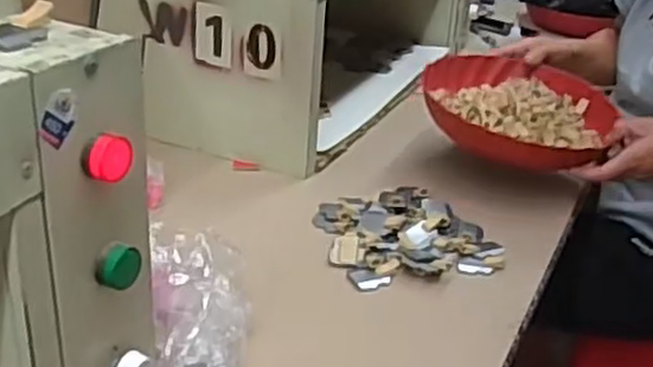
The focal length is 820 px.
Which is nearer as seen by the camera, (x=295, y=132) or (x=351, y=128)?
(x=295, y=132)

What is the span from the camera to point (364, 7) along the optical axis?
1417mm

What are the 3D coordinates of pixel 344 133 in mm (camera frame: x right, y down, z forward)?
(24, -66, 1073)

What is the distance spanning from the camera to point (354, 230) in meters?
0.843

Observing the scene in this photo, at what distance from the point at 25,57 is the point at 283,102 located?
1.673ft

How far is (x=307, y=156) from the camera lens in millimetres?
956

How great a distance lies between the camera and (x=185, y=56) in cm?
98.2

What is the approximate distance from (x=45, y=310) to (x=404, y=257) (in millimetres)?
392

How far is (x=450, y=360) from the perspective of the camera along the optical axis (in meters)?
0.686

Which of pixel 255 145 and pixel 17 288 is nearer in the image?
pixel 17 288

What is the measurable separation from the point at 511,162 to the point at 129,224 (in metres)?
0.544

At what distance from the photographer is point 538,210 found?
101.4 cm

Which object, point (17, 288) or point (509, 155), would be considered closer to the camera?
point (17, 288)

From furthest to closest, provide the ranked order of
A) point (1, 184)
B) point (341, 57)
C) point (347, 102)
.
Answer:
point (341, 57)
point (347, 102)
point (1, 184)

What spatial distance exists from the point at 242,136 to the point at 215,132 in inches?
1.67

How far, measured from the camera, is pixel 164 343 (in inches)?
23.87

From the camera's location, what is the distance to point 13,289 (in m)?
0.459

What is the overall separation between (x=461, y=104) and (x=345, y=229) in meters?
0.236

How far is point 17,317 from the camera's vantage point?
1.546 feet

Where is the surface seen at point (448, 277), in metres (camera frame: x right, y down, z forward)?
(0.120, 0.092, 0.794)

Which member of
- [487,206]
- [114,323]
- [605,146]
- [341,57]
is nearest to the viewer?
[114,323]

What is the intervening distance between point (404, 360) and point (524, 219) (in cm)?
39.6

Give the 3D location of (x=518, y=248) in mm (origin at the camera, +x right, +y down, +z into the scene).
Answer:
(241, 81, 1012)
